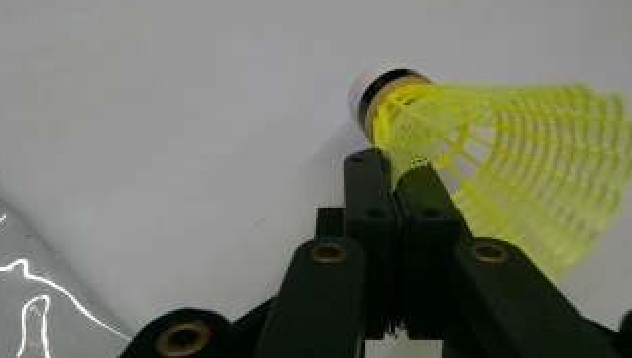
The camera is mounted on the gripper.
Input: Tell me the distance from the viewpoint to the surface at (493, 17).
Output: Close to 8.6 in.
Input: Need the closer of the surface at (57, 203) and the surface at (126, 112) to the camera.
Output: It looks like the surface at (57, 203) is nearer.
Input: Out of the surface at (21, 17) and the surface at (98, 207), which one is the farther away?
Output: The surface at (21, 17) is further.
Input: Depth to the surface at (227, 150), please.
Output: Approximately 7.0 in.
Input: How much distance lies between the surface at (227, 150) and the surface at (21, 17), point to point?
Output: 6.2 in or so.
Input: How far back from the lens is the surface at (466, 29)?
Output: I'd estimate 8.4 in.
